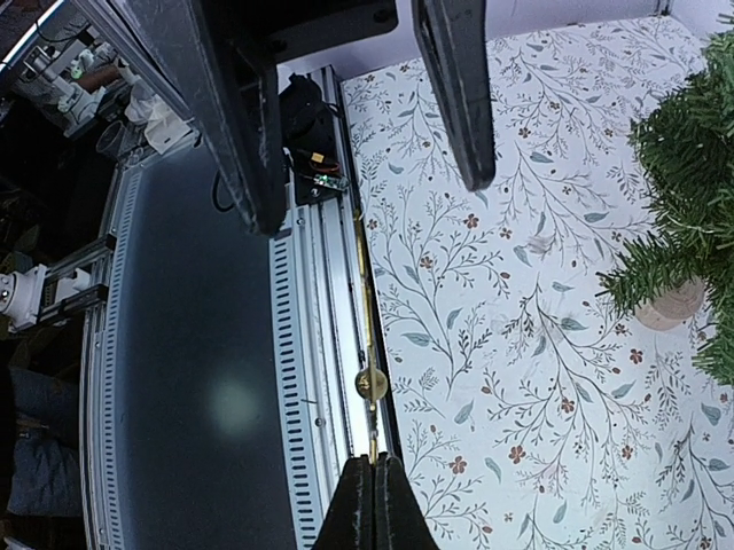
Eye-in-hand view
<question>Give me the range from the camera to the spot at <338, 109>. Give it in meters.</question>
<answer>around 0.620 m</answer>
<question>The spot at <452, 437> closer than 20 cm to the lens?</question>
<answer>no</answer>
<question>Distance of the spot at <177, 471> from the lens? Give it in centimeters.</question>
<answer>around 46.1 cm</answer>
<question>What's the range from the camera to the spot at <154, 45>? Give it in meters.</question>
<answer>around 0.075 m</answer>
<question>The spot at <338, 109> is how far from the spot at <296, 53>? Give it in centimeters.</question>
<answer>around 52.7 cm</answer>
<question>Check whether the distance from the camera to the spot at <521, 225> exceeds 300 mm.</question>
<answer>yes</answer>
